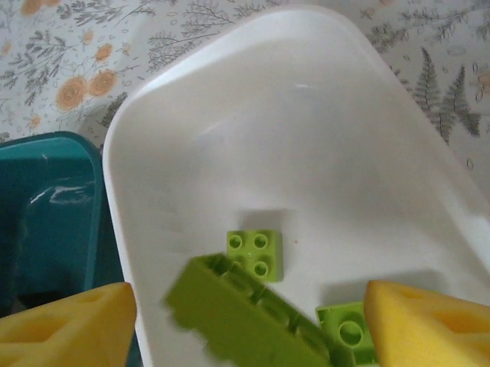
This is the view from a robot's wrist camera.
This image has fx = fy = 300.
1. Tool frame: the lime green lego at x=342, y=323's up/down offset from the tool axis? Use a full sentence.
In the eye-in-hand camera, the up/down gap between the gripper's aim and the lime green lego at x=342, y=323 is 6.7 cm down.
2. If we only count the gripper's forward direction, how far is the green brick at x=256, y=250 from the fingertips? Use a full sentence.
Ignoring sideways offset, the green brick at x=256, y=250 is ahead of the fingertips along the tool axis by 7.8 cm.
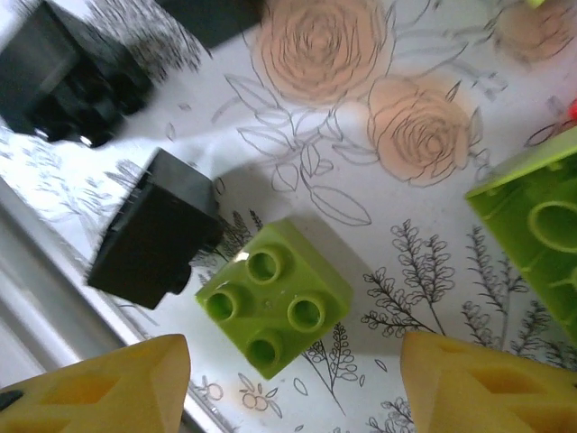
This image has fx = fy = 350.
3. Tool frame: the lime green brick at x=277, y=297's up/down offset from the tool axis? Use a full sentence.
In the eye-in-hand camera, the up/down gap between the gripper's aim and the lime green brick at x=277, y=297 is 1.4 cm up.
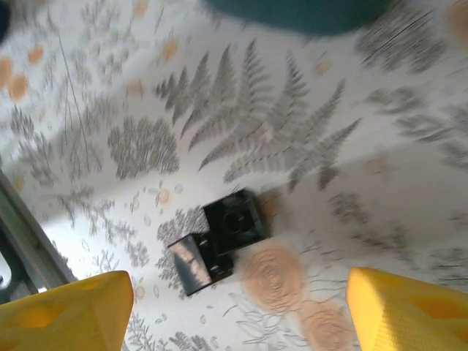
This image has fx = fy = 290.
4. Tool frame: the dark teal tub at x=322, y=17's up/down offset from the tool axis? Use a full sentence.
In the eye-in-hand camera, the up/down gap between the gripper's aim and the dark teal tub is 8.7 cm up.
